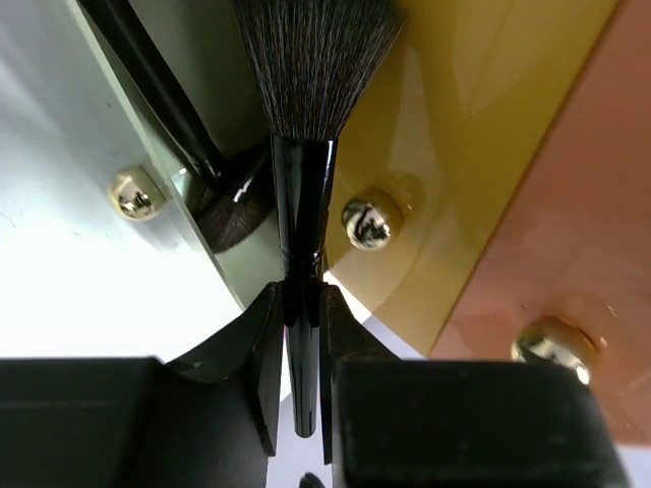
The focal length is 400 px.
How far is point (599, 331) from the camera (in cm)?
10.8
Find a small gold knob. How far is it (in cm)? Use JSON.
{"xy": [136, 198], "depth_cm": 16.2}
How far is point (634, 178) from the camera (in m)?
0.076
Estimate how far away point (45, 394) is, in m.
0.032
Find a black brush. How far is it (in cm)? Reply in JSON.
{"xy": [315, 51], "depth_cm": 8.7}
